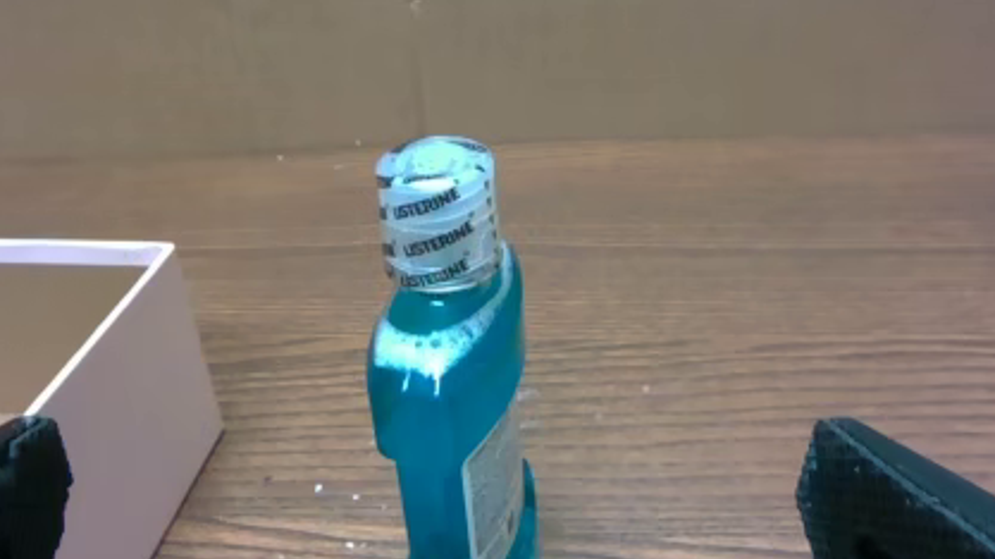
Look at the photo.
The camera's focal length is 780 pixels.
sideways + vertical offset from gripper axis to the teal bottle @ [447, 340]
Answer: Right 0.2 in; down 1.9 in
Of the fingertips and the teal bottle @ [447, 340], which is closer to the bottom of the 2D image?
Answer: The fingertips
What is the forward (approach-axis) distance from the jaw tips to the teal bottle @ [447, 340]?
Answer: 3.5 in
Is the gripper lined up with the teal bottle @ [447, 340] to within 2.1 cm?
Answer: No
